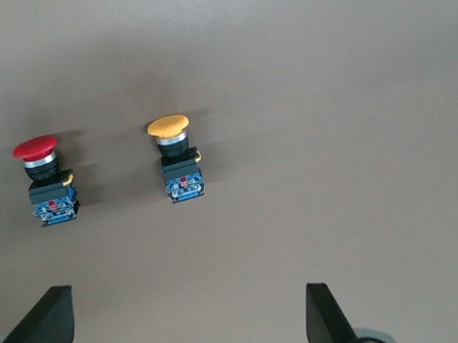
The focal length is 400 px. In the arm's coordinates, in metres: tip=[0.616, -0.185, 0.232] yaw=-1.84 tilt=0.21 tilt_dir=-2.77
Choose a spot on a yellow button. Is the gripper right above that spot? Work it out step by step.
Yellow button: pixel (177, 157)
Going straight down, the gripper lands at: (172, 148)
Error right in the picture ≈ 0.004 m
Error up in the picture ≈ -0.011 m
Picture right, in the arm's axes = (cos(yaw), sin(yaw)) = (cos(-1.84), sin(-1.84)) = (-0.266, -0.964)
Picture up, in the arm's axes = (-sin(yaw), cos(yaw)) = (0.964, -0.266)
Move = error right × picture right + error up × picture up = 0.004 × (-0.266, -0.964) + (-0.011) × (0.964, -0.266) = (-0.012, -0.001) m
Target = tip + move = (0.616, -0.185) + (-0.012, -0.001) = (0.604, -0.186) m
Distance to move = √((-0.012)² + (-0.001)²) = 0.012 m
Lined up (within 0.02 m)? 0.012 < 0.02, so yes
